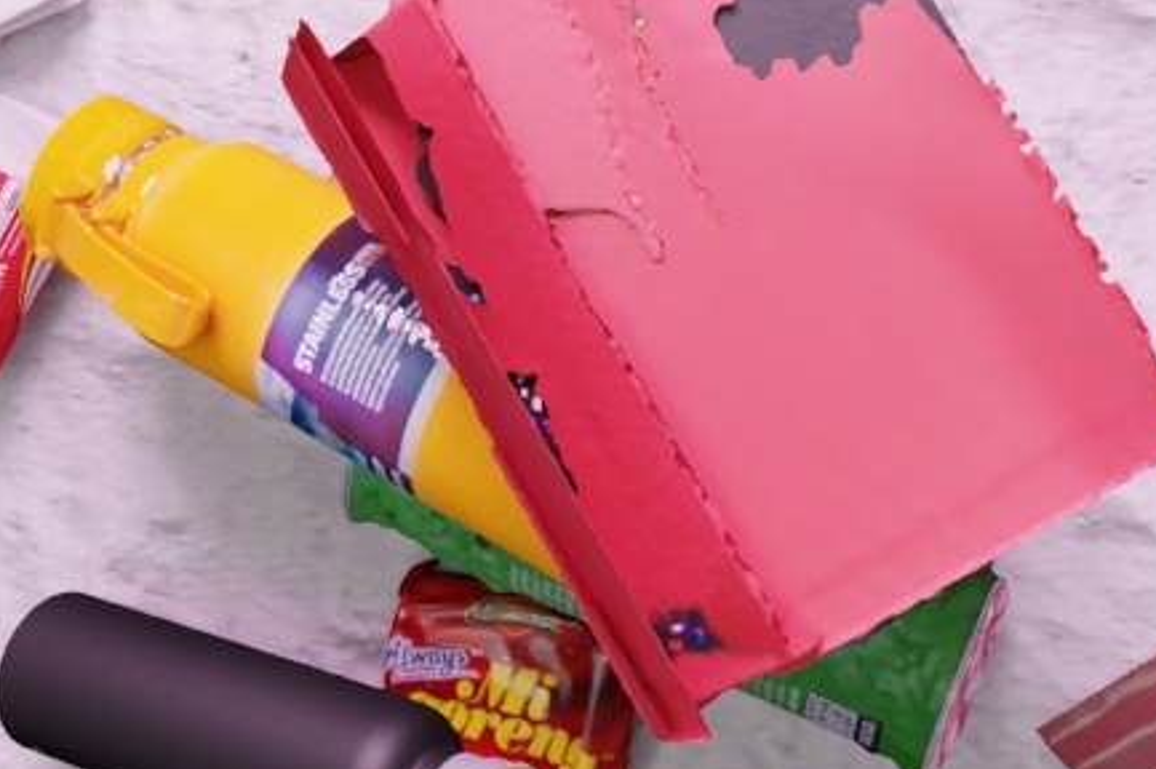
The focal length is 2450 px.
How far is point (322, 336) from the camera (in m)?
0.746
